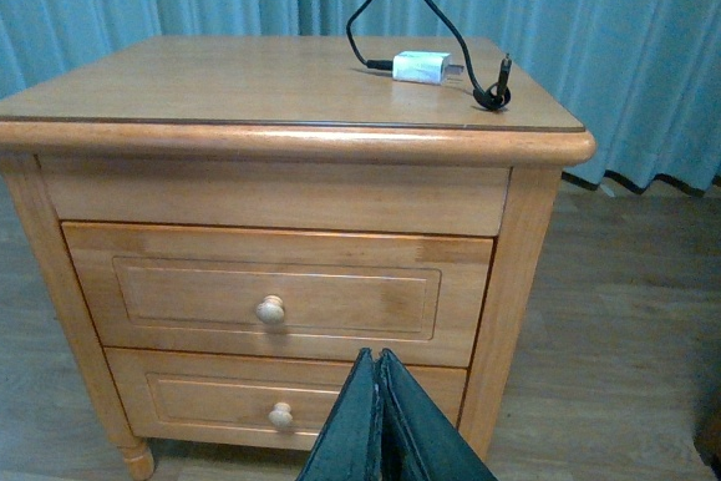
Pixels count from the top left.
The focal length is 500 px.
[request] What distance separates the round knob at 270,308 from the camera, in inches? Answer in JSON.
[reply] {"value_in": 17.2}
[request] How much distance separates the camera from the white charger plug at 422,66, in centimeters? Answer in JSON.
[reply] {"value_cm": 45.5}
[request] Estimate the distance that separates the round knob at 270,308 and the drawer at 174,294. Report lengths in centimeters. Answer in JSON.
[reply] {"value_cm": 9.6}
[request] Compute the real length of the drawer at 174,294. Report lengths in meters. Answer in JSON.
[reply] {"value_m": 0.369}
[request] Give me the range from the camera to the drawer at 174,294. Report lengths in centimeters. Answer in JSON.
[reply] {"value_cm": 46.3}
